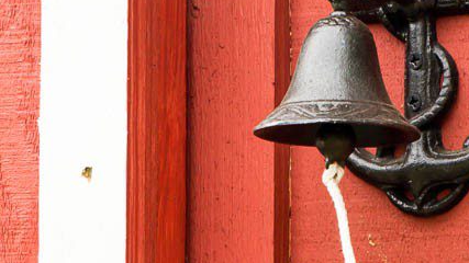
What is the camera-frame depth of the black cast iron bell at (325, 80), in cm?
244.6
